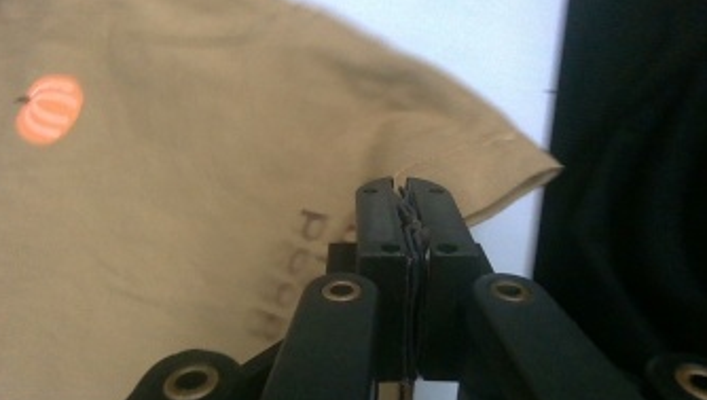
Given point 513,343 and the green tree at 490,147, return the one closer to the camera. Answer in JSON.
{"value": null}

Locate an orange pumpkin and estimate the distance from the camera (metres). Answer in JSON.
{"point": [47, 108], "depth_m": 0.181}

What's the depth of point 619,197 in this frame (metres)? Answer in JSON.
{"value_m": 0.196}

